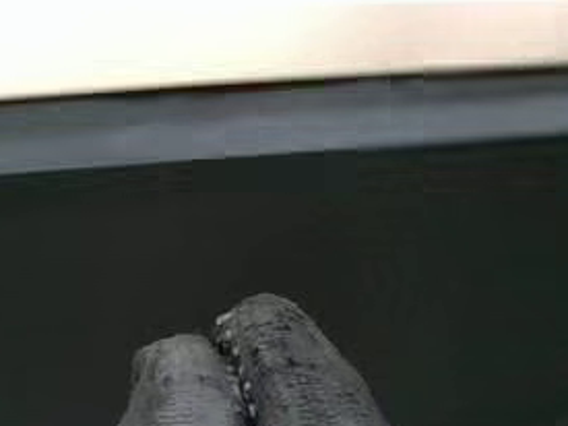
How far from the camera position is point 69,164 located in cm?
24.4

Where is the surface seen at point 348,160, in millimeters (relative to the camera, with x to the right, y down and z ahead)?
(20, -17, 276)

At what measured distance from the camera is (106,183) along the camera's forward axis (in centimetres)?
24.8

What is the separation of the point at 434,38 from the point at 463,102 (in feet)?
0.110

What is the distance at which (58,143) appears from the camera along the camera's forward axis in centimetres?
25.4

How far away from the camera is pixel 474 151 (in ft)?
0.954

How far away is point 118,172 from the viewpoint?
24.8cm

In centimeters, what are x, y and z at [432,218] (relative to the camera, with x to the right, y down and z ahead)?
(5.1, 0.2, 30.0)

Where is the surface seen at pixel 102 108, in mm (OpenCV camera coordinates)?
(-61, -35, 278)

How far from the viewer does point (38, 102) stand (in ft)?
0.917

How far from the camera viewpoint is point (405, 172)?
0.938 feet

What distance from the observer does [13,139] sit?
9.98 inches

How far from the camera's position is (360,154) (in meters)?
0.277
